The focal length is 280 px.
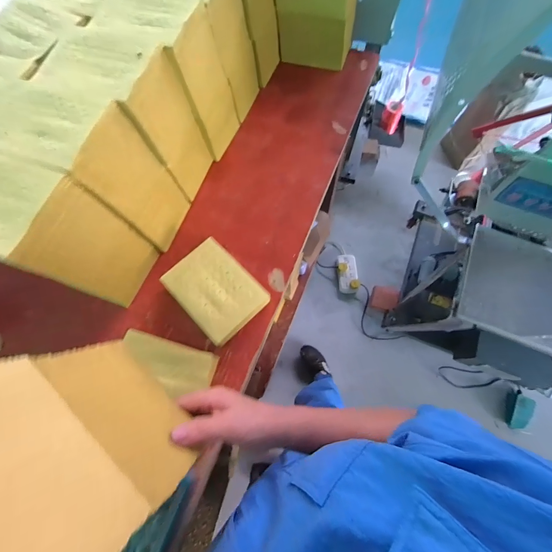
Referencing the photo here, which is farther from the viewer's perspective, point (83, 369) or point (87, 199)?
point (87, 199)

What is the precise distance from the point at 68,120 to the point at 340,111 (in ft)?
1.766

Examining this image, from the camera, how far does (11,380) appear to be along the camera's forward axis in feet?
0.708

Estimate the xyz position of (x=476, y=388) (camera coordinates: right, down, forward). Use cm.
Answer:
(89.6, 50.3, 120.4)

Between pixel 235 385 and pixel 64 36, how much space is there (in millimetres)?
608

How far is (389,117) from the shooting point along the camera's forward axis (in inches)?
54.42

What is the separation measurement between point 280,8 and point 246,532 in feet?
2.982

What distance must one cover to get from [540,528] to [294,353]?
1.233 m

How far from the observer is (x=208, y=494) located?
836mm

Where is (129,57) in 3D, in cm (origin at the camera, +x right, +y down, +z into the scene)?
(-20.8, -31.2, 39.8)

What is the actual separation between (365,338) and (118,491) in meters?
1.254

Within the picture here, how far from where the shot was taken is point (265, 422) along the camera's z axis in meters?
0.316

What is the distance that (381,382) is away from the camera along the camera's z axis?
126.6 centimetres

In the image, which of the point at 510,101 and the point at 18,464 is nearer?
the point at 18,464

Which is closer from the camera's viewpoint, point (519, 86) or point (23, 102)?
point (23, 102)

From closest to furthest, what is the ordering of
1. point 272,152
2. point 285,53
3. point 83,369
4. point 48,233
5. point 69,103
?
1. point 83,369
2. point 48,233
3. point 69,103
4. point 272,152
5. point 285,53

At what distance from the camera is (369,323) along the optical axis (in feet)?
4.391

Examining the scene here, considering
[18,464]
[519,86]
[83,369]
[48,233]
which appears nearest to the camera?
[18,464]

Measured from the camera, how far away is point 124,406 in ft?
0.897

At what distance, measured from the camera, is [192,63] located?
0.461m

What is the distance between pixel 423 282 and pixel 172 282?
88.9cm

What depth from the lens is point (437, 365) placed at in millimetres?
1257

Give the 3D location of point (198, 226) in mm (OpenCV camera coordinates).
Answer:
(-156, -99, 562)
